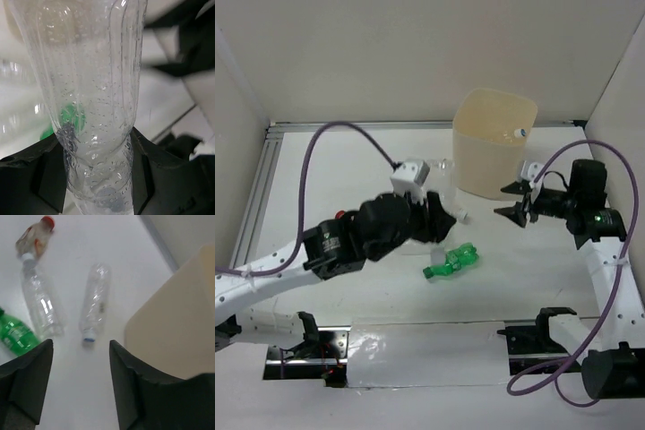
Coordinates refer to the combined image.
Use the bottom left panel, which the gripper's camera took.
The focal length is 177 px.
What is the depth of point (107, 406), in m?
0.388
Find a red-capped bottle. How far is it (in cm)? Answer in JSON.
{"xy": [35, 237], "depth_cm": 45.7}
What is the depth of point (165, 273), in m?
0.590
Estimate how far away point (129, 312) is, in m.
0.496
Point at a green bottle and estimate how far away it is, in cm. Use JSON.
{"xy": [13, 332], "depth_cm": 34.1}
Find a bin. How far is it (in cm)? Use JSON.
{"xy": [177, 318], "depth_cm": 26.7}
